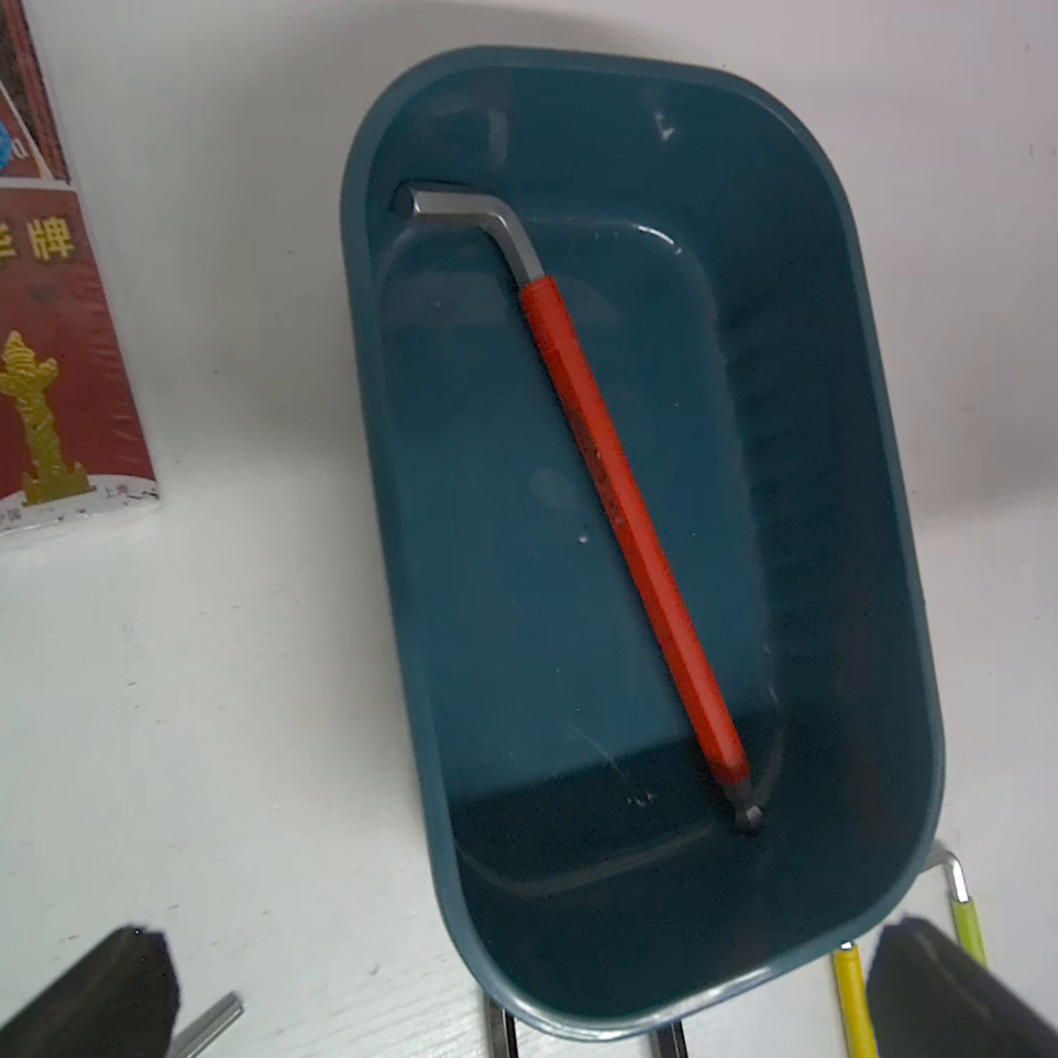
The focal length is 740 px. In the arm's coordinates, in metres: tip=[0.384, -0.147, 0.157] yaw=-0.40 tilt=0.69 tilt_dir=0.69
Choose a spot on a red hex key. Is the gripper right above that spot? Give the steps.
Red hex key: at (626, 504)
Going straight down, the gripper lands at: (357, 773)
Offset right in the image ≈ 0.089 m
Offset up in the image ≈ 0.083 m
Image right, in the arm's axes = (cos(yaw), sin(yaw)) = (cos(-0.40), sin(-0.40)) = (0.921, -0.389)
Image up, in the arm's axes = (-sin(yaw), cos(yaw)) = (0.389, 0.921)
Move = offset right * image right + offset up * image up = 0.089 * (0.921, -0.389) + 0.083 * (0.389, 0.921) = (0.114, 0.042) m
New position = tip + move = (0.384, -0.147) + (0.114, 0.042) = (0.498, -0.105) m
Length of the move = sqrt(0.114^2 + 0.042^2) = 0.121 m
Lined up (within 0.02 m)? 0.121 >= 0.02, so no
